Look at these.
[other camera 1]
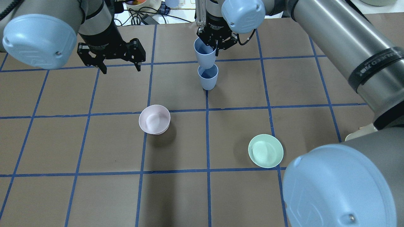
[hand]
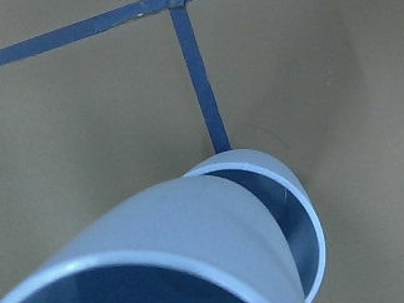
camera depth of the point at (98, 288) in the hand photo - 196 mm
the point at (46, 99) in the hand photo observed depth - 360 mm
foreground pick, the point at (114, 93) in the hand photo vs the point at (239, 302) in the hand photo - the point at (239, 302) in the hand photo
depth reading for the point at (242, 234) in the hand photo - 150 mm
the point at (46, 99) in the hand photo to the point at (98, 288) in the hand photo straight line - 190 mm
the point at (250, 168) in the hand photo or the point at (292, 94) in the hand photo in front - the point at (250, 168) in the hand photo
